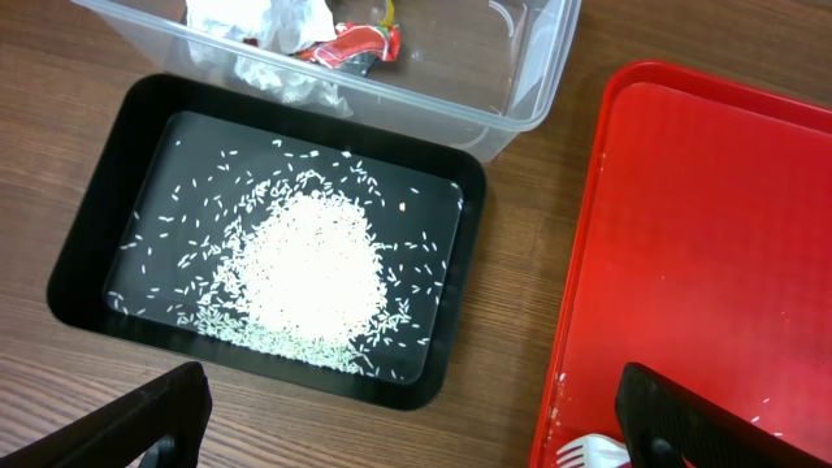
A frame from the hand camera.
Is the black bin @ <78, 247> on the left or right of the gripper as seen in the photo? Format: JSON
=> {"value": "left"}
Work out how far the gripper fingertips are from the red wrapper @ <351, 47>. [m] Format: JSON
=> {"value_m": 0.316}
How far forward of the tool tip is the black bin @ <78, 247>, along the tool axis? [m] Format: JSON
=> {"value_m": 0.192}
